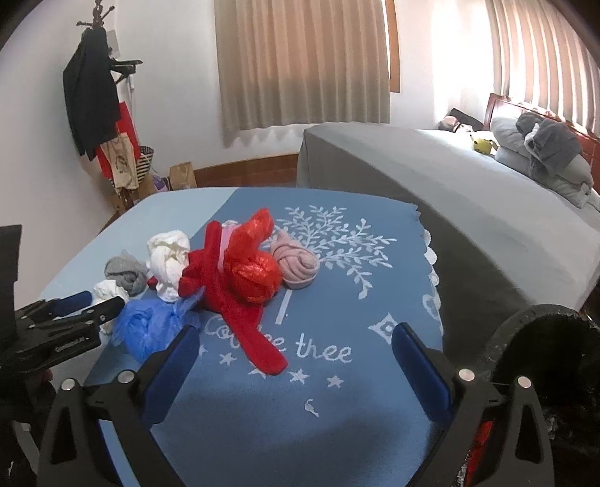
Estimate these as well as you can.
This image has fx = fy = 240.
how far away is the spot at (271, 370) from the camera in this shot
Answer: 16 centimeters
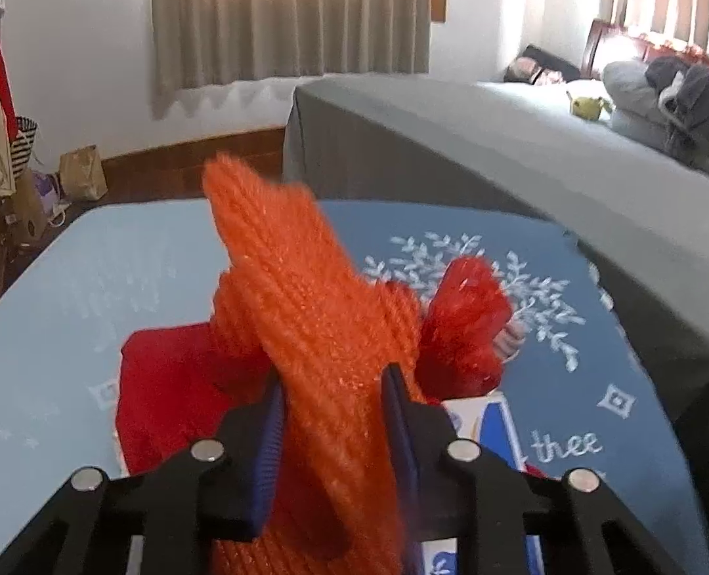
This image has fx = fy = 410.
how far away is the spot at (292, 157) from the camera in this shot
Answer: 160 centimeters
